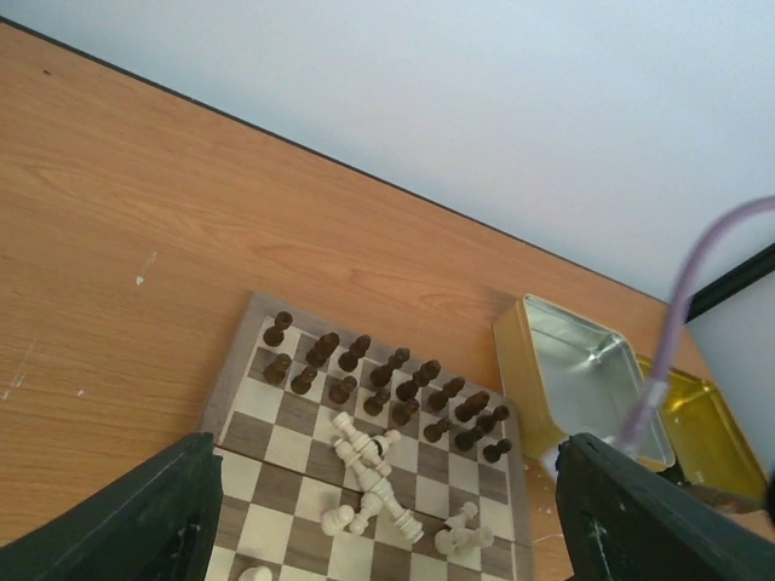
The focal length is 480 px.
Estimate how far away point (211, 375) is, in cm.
37.5
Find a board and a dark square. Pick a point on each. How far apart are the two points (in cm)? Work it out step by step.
Board: pixel (286, 477), depth ≈ 32.8 cm
Dark square: pixel (308, 553), depth ≈ 30.6 cm
Difference across the image ≈ 4.5 cm
Depth difference = 32.8 − 30.6 = 2.2 cm
Straight-line distance = √(difference across the image² + depth difference²) = √(4.5² + 2.2²) = 5.0 cm
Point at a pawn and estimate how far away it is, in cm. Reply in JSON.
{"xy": [275, 372], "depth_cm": 36.1}
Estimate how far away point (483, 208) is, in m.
0.76
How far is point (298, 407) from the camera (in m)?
0.37
